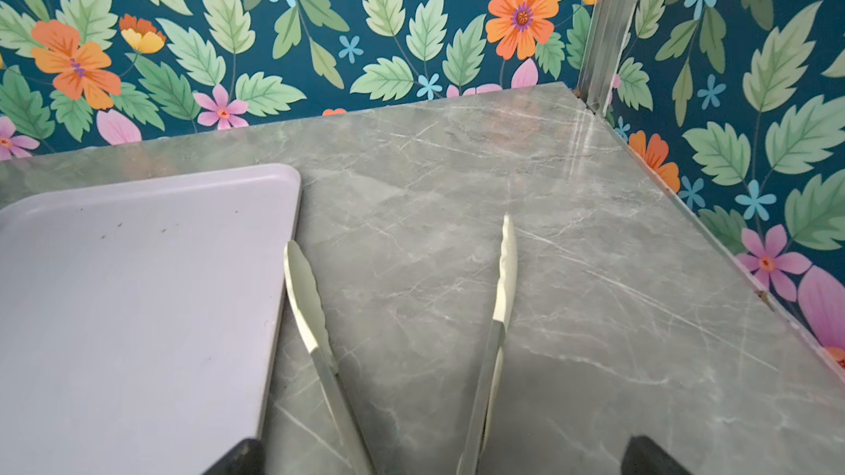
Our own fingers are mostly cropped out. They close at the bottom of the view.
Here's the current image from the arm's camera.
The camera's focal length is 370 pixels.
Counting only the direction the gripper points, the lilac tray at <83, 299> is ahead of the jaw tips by 163mm.
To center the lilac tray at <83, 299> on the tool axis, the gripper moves 260mm to the left and 65mm down.
